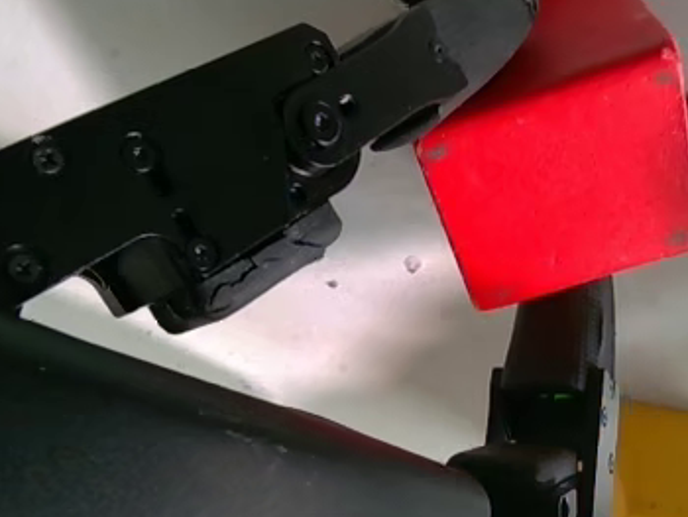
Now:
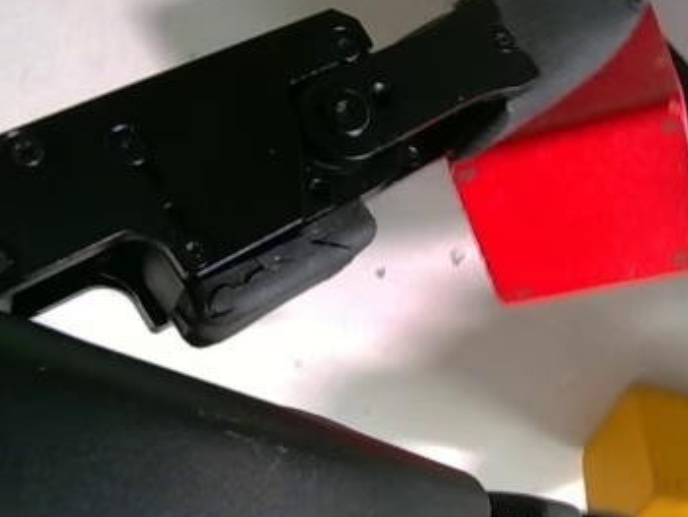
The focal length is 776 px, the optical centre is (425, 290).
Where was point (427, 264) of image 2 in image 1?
[381, 273]
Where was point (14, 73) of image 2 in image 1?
out of view
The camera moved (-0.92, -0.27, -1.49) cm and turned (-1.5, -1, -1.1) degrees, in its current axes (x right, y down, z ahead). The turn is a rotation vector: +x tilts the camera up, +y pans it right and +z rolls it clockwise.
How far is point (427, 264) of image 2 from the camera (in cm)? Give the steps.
Match in image 1: (381, 273)
Lens distortion: small
Without the rotation = (381, 273) rotated by (1.5, 1, 1.1) degrees = (395, 252)
Parallax in x = 395 - 427 = -32 px
Pixels from centre = 395 - 425 = -30 px
Depth = (focal length · move right - pixels from centre · move ahead) / parallax = (776 · (-0.92) - (-30) · (-1.49)) / (-32) = (-713.92 - 44.7) / (-32) = -758.62 / (-32) = 23.7 cm
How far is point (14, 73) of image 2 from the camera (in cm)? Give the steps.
Match in image 1: out of view, so can't triangulate
Estimated depth ≈ 20.1 cm
